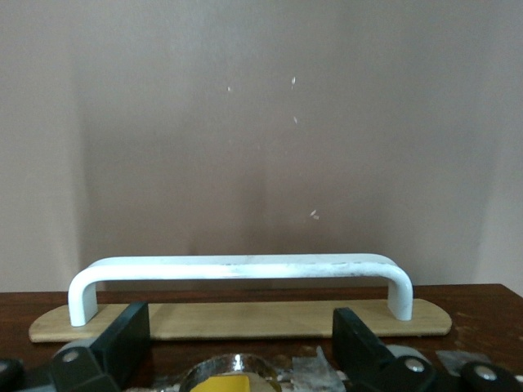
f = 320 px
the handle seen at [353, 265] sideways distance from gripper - right: 6.0 cm
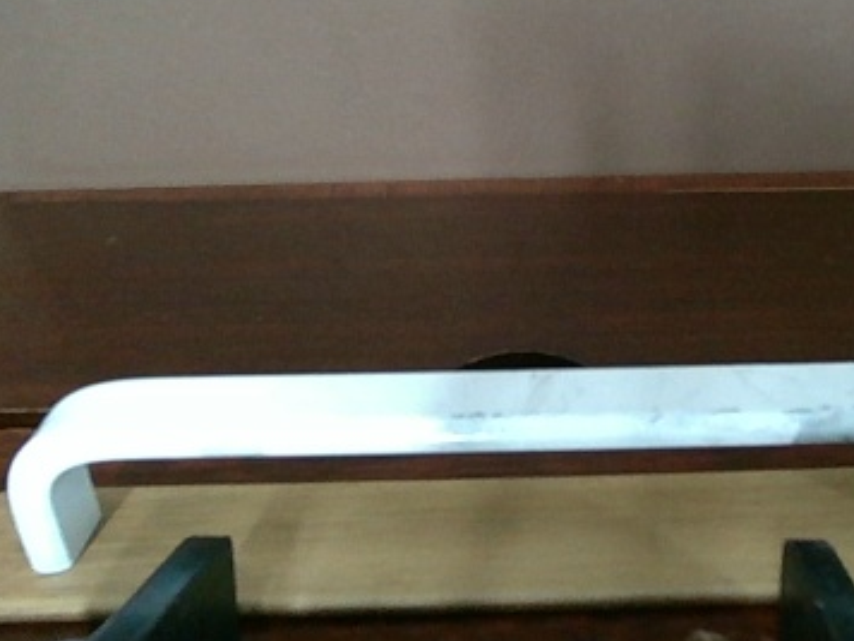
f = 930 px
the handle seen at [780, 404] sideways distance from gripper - right: 4.5 cm
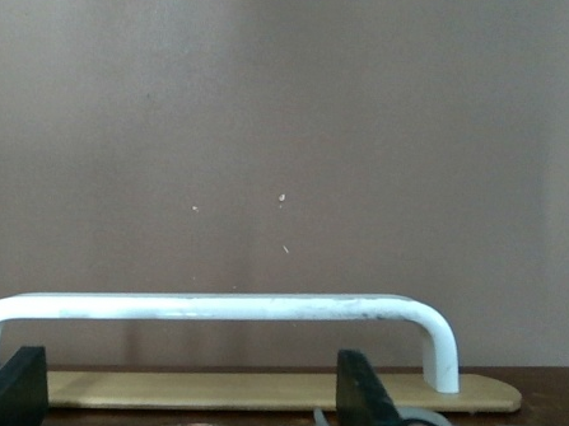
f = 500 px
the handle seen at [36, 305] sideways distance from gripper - left: 5.6 cm
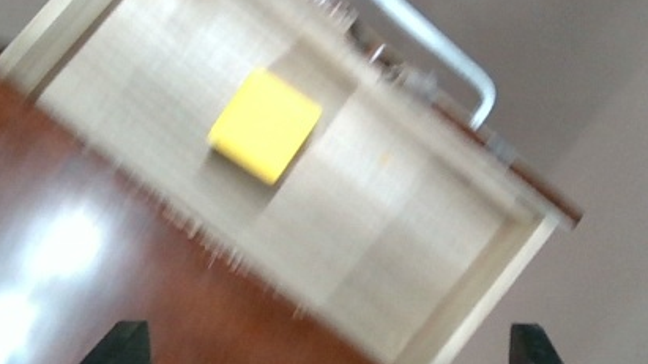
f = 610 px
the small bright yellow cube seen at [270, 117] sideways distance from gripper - left: 5.1 cm
